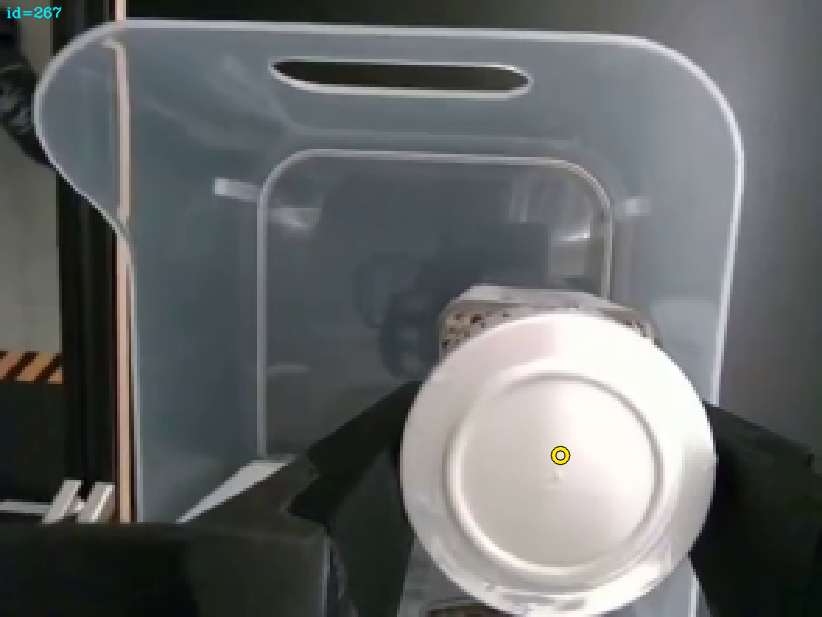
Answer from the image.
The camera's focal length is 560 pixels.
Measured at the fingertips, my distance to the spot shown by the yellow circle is 23 mm.
